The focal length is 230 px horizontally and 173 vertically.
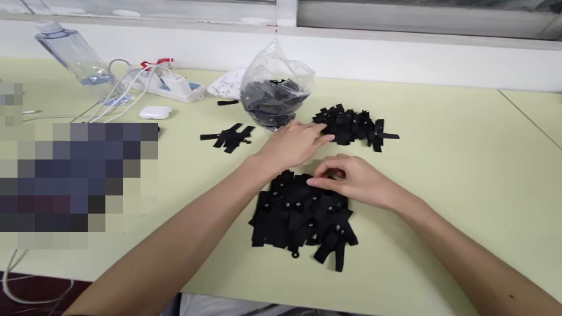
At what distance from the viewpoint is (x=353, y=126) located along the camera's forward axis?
1.459ft

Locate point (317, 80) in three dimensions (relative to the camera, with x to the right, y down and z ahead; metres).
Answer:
(0.102, -0.281, 0.583)

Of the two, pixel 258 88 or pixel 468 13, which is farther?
pixel 468 13

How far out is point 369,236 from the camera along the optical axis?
1.156 feet

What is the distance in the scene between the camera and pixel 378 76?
1.864ft

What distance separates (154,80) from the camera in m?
0.511

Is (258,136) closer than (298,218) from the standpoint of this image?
No

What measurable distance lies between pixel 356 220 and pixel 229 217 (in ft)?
0.593

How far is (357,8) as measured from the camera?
457mm

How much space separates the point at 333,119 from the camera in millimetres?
449

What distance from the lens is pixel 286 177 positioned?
40.1 cm

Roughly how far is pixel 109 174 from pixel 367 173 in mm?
460

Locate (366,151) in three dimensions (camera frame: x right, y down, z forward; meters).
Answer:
(0.163, -0.018, 0.432)

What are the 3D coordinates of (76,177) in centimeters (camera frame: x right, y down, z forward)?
(-34.2, 3.7, 42.8)

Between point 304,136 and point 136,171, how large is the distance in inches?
14.14

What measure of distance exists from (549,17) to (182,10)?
0.891m

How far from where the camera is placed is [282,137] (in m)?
0.360

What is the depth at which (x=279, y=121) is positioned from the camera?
1.477ft

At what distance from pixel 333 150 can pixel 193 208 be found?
0.254 m

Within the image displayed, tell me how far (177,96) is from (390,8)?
0.581 metres

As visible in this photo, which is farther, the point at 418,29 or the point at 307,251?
the point at 418,29
